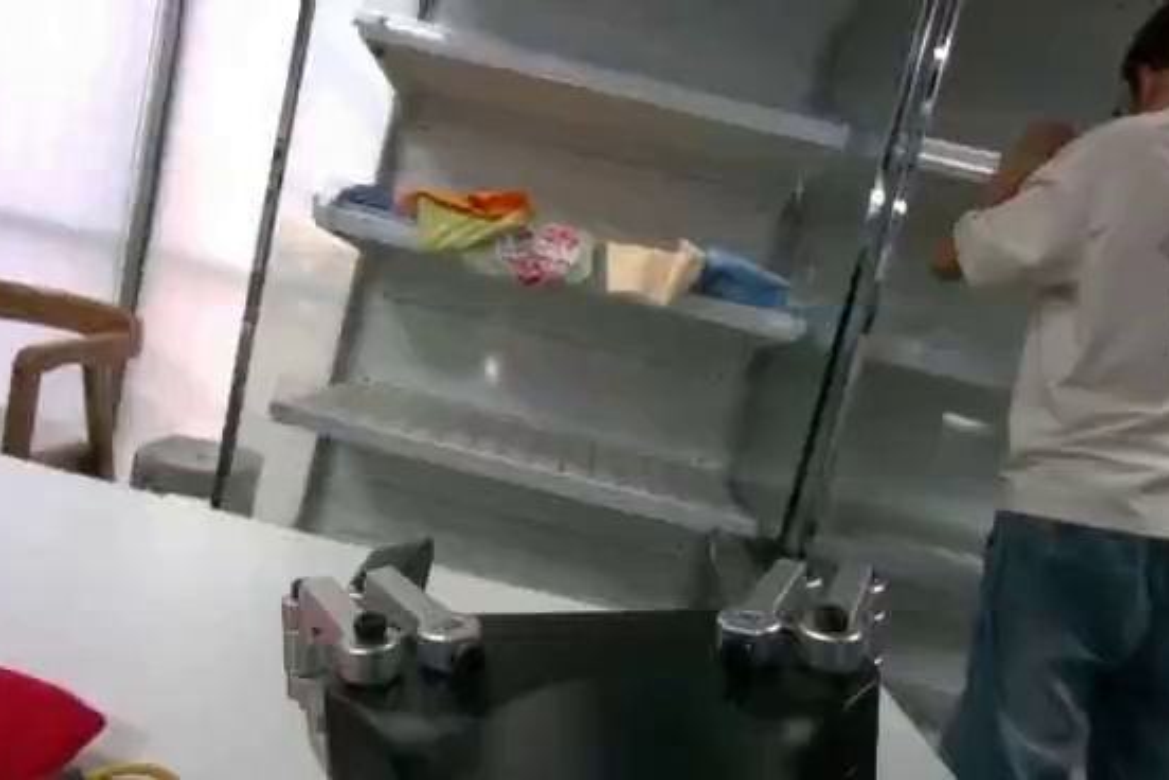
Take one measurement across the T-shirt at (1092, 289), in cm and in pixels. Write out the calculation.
True size ≈ 55.7 cm
Edge pixels: (1092, 132), (1092, 524)
Apparent size = 524 − 132 = 392 px
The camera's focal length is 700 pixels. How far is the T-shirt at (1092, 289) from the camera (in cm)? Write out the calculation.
Depth = focal length × true size ÷ apparent size = 700 × 55.7 ÷ 392 = 99.5 cm
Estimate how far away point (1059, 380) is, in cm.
103.3
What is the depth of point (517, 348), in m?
1.60
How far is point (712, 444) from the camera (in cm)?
159.1
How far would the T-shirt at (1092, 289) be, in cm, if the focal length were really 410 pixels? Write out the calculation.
Depth = focal length × true size ÷ apparent size = 410 × 55.7 ÷ 392 = 58.3 cm
